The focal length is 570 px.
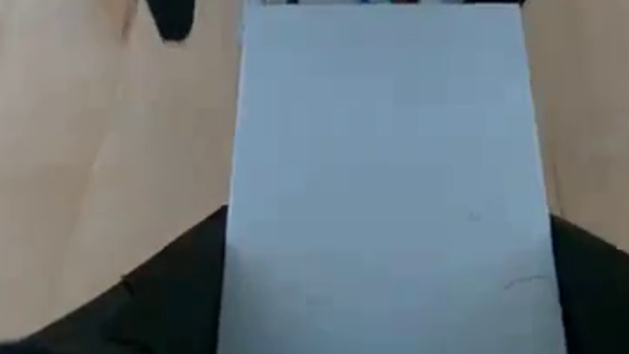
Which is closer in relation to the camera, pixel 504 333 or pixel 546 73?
pixel 504 333

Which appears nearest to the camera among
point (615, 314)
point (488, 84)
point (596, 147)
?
point (615, 314)

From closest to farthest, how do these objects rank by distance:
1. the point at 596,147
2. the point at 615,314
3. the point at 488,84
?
the point at 615,314 → the point at 488,84 → the point at 596,147

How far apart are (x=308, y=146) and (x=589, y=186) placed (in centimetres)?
9.4

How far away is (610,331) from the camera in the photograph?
7.8cm

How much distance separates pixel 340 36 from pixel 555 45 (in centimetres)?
9.9

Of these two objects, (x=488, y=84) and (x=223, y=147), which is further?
(x=223, y=147)

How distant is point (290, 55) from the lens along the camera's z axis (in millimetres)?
101

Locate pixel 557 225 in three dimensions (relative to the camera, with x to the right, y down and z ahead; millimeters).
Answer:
(41, 8, 96)

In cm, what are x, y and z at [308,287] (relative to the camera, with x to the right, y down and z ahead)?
(-0.1, 1.7, 8.8)

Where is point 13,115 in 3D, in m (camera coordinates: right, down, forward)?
(-0.088, -0.018, 0.168)

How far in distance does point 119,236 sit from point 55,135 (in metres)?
0.038

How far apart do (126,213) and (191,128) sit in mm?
29

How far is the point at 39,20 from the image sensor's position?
0.181m

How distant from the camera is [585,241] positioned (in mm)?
90

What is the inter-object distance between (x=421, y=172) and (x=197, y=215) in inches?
3.07

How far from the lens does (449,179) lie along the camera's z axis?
0.306 ft

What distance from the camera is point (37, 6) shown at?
0.602ft

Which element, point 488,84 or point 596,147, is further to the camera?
point 596,147

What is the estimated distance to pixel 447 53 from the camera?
0.100 metres

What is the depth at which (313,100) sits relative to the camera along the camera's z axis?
0.323ft

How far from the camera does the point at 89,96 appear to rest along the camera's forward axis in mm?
170

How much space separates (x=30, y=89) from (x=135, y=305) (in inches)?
5.02
